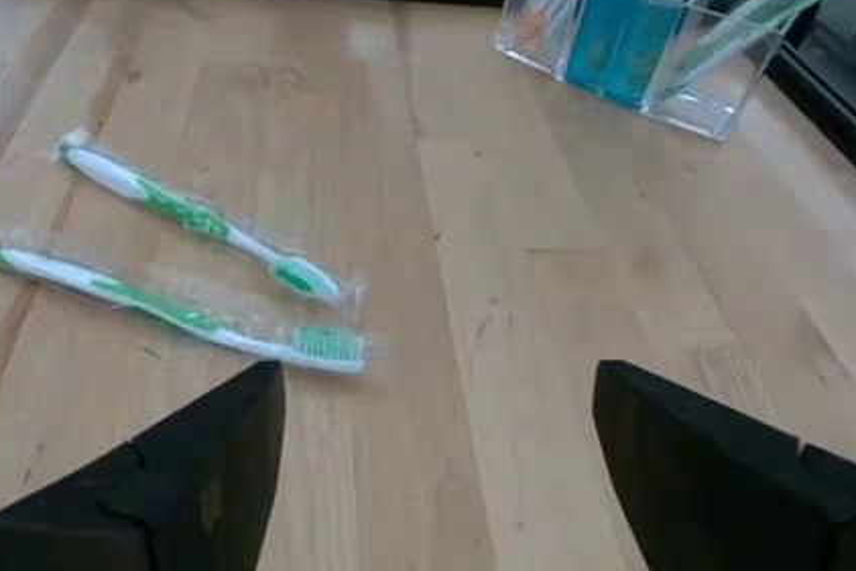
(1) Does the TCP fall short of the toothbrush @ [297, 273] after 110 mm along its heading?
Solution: Yep
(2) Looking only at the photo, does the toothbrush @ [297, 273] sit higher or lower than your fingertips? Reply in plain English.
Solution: In the photo, the toothbrush @ [297, 273] appears higher than the fingertips.
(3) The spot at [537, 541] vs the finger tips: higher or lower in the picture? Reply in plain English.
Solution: The spot at [537, 541] is lower in the picture.
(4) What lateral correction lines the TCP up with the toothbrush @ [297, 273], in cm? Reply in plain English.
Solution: Compared with the fingertips, the toothbrush @ [297, 273] sits off to the side by 4.6 cm to the left.
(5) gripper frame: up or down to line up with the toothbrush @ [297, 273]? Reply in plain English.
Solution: To aim directly at the toothbrush @ [297, 273], the end effector must shift, in its own frame, down.
